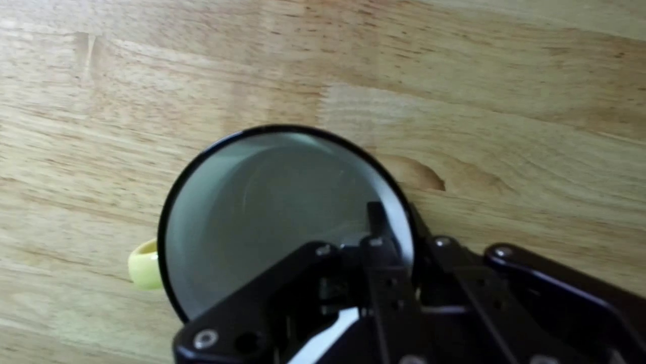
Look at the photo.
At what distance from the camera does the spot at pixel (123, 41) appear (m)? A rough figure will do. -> Maybe 0.22 meters.
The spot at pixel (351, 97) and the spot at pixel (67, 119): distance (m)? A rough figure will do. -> About 0.17 meters.
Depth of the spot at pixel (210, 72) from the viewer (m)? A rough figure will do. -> Estimated at 0.22 meters.
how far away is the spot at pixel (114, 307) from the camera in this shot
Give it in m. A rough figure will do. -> Close to 0.25 meters.
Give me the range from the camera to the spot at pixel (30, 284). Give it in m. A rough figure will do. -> Estimated at 0.25 meters.
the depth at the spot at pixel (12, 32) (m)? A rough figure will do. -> I'd estimate 0.22 meters.
